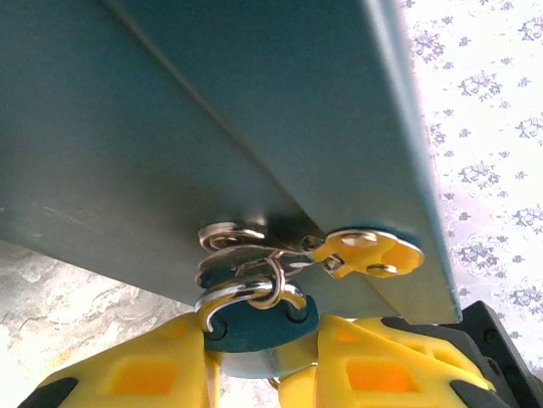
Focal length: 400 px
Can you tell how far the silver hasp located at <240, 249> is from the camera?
8cm
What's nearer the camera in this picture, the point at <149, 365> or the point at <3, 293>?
the point at <149, 365>
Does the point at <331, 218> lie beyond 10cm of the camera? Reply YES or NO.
NO
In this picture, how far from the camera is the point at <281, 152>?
5cm
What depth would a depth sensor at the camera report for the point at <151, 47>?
4cm
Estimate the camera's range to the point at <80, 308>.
12cm
